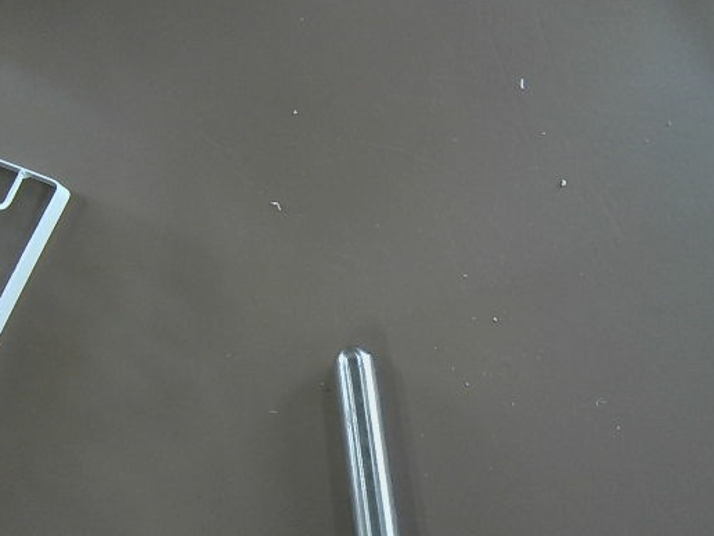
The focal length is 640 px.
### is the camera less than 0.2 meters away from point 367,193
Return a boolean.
False

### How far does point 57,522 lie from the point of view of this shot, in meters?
The depth is 0.355 meters.

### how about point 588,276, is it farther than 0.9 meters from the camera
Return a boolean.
False

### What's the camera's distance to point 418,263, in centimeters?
Around 38.7 centimeters.

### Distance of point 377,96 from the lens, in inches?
16.3 inches or so.

